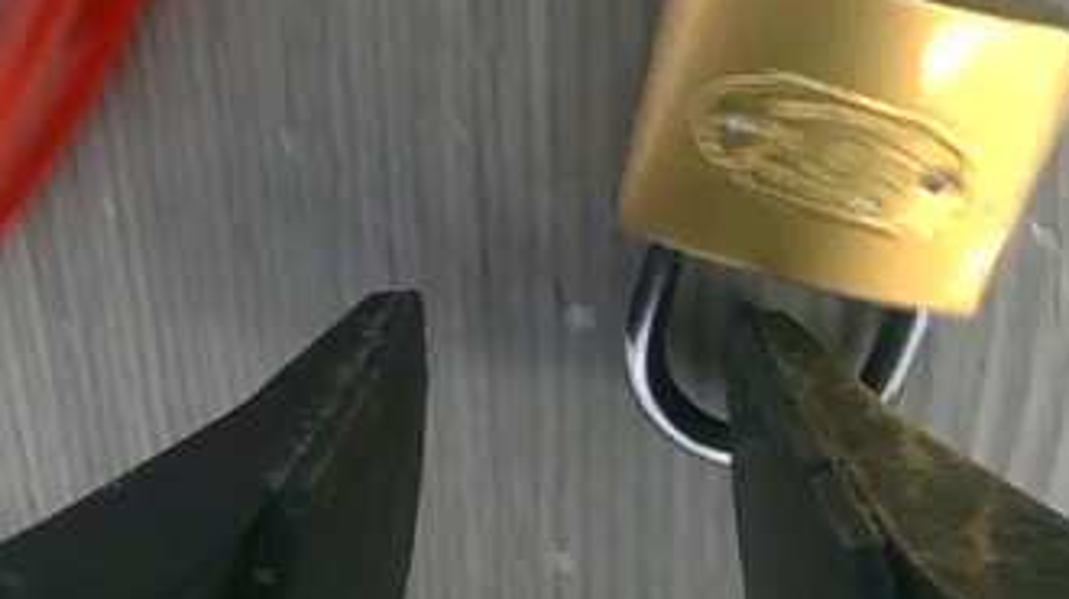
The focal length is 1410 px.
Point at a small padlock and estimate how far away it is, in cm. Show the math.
Position in the image: (856, 89)
Endpoints: (652, 61), (1030, 187)
Span in the image = √((1030 − 652)² + (187 − 61)²) = 398 px
Actual span ≈ 3.6 cm
Depth = focal length × actual span / span in the image = 1410 × 3.6 / 398 = 12.8 cm
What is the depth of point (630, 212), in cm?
13.5
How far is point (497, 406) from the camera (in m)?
0.161
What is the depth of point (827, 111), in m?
0.126
